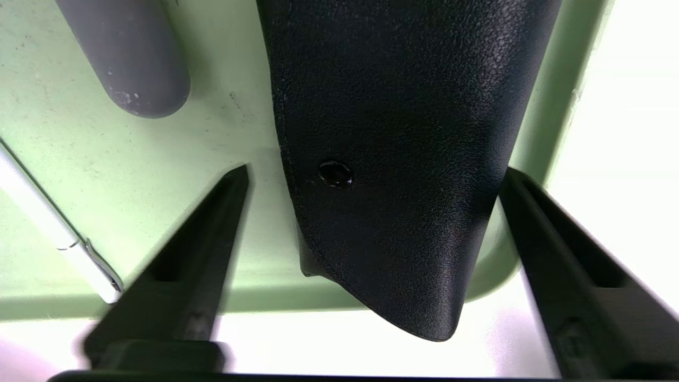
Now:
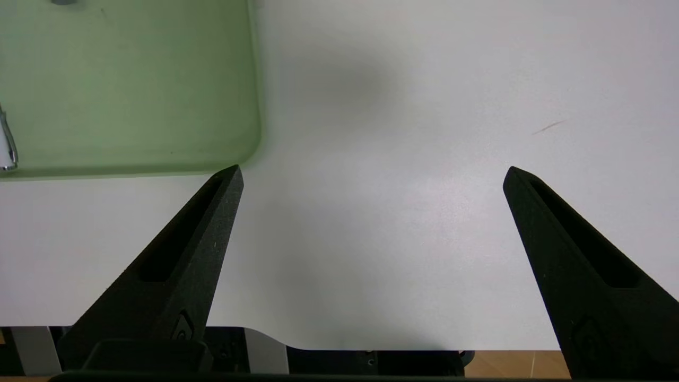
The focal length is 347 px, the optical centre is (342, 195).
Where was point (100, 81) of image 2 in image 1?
hidden
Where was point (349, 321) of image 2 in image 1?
out of view
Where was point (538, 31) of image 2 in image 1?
out of view
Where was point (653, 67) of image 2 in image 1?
out of view
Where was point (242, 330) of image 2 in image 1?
out of view
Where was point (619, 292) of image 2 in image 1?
on the gripper
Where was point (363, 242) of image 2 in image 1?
hidden
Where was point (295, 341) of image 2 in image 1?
out of view
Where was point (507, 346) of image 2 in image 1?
out of view
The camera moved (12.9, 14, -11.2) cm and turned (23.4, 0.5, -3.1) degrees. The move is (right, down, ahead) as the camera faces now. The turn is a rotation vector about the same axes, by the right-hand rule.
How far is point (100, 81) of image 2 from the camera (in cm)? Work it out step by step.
Same point in image 1: hidden, so can't triangulate
Depth by eye ≈ 25.2 cm
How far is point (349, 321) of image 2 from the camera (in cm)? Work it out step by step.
Same point in image 1: out of view, so can't triangulate
Depth by eye ≈ 29.1 cm
